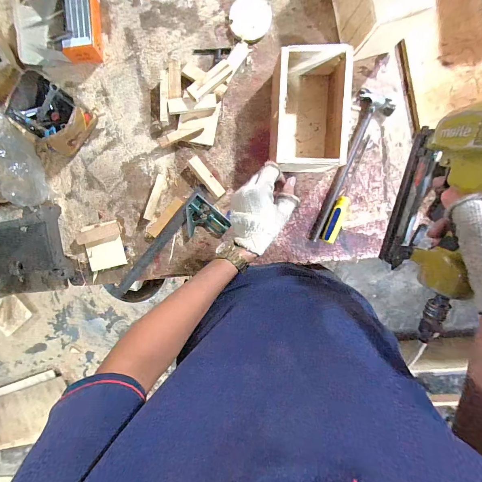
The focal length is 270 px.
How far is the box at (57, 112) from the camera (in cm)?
54.2
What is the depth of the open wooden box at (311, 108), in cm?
50.2
